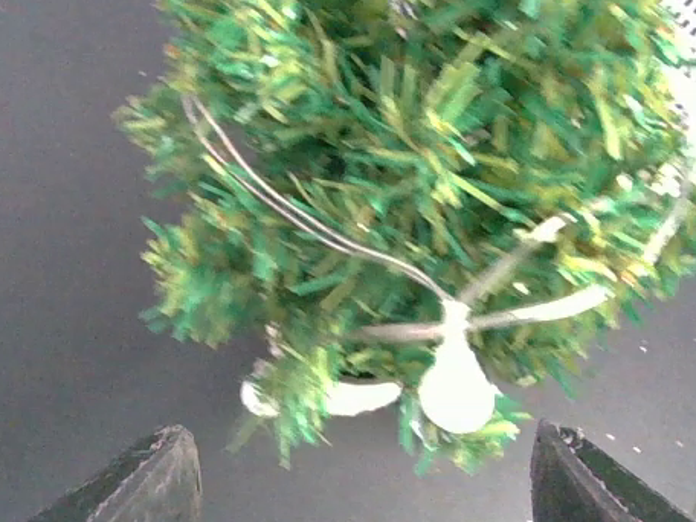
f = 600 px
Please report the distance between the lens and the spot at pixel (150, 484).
Roughly 7.5 cm
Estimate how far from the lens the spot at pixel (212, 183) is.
Roughly 17.6 cm
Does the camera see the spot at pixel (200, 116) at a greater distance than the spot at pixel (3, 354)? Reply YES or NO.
NO
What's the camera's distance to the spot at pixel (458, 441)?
Roughly 19.2 cm
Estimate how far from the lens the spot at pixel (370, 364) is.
Roughly 20.9 cm
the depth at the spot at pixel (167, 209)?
Roughly 39.1 cm
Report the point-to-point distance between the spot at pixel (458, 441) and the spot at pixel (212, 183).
Roughly 11.1 cm
